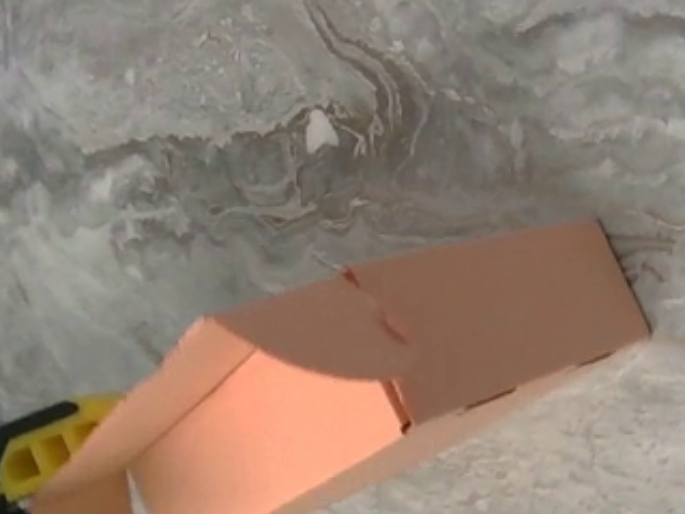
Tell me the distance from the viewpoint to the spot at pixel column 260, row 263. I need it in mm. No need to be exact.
406 mm.
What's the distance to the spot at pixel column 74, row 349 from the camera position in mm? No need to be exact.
605 mm.
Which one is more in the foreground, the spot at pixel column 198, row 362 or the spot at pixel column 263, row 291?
The spot at pixel column 198, row 362.
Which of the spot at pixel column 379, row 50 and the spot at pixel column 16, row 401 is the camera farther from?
The spot at pixel column 16, row 401.
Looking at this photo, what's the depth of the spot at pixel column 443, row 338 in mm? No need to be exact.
199 mm.
